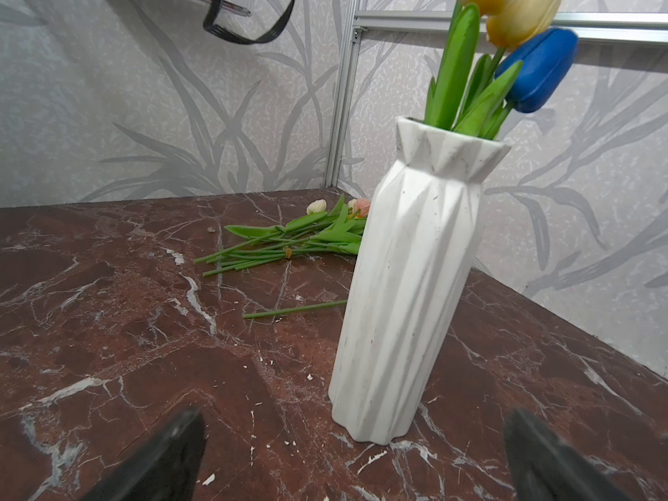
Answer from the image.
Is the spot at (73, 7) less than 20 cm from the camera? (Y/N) N
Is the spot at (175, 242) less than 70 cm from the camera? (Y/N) Y
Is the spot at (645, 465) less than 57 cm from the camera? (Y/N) Y
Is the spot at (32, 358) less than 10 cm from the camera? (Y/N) N
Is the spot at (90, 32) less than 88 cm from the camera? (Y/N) Y
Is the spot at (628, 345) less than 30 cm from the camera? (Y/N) N
